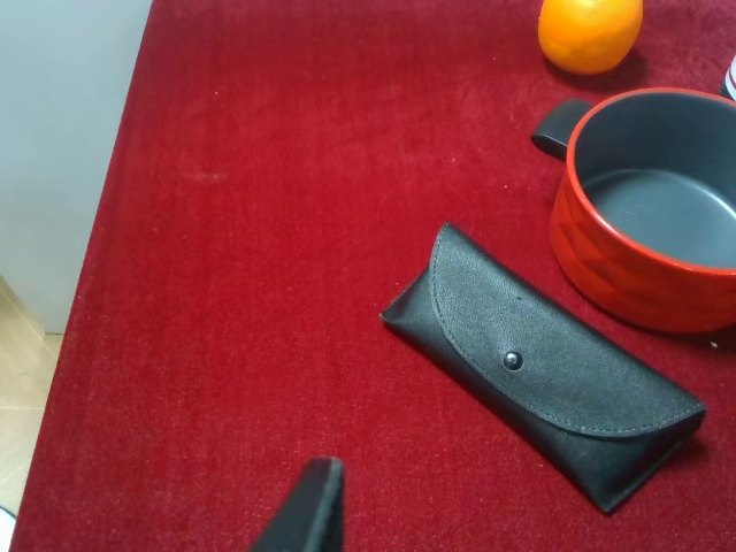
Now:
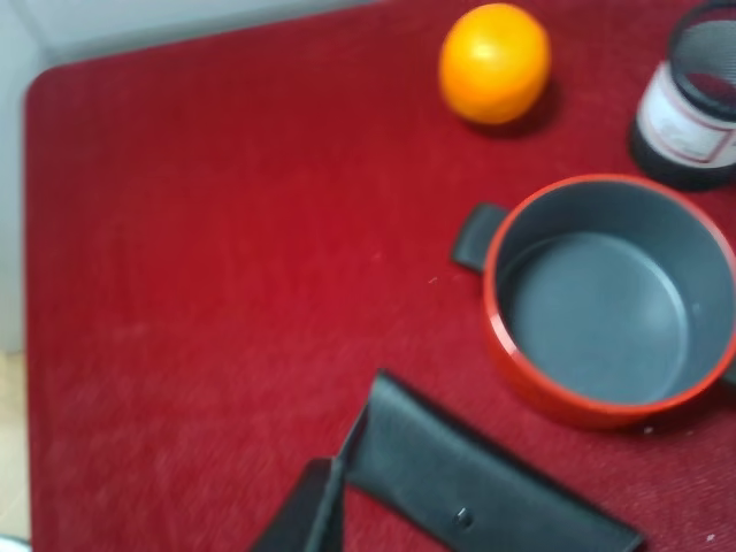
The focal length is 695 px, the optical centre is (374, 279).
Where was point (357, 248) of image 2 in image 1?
[436, 150]
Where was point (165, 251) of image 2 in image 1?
[256, 123]
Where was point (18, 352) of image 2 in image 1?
[55, 335]
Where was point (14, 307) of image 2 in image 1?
[69, 275]
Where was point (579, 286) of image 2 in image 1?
[652, 209]
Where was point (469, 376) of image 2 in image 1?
[532, 266]
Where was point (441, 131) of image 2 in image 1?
[531, 77]
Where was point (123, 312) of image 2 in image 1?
[206, 161]
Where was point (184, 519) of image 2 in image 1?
[225, 332]
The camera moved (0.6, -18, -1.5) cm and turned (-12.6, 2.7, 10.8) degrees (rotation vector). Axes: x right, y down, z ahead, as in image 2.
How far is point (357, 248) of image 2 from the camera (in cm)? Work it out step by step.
Same point in image 1: (436, 150)
Lens distortion: small
Without the rotation = (436, 150) rotated by (12.6, -2.7, -10.8) degrees = (364, -23)
Disparity in y = -23 - 248 = -271 px
Pixels from centre = -23 - 279 = -302 px
Depth = (focal length × move down - pixels from centre × move ahead) / disparity = (695 × (-18) - (-302) × (-1.5)) / (-271) = (-12510 - 453) / (-271) = -12963 / (-271) = 47.8 cm
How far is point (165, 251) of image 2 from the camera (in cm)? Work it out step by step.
Same point in image 1: (256, 123)
Lens distortion: small
Without the rotation = (256, 123) rotated by (12.6, -2.7, -10.8) degrees = (167, -19)
Disparity in y = -19 - 251 = -270 px
Pixels from centre = -19 - 279 = -298 px
Depth = (focal length × move down - pixels from centre × move ahead) / disparity = (695 × (-18) - (-298) × (-1.5)) / (-270) = (-12510 - 447) / (-270) = -12957 / (-270) = 48.0 cm
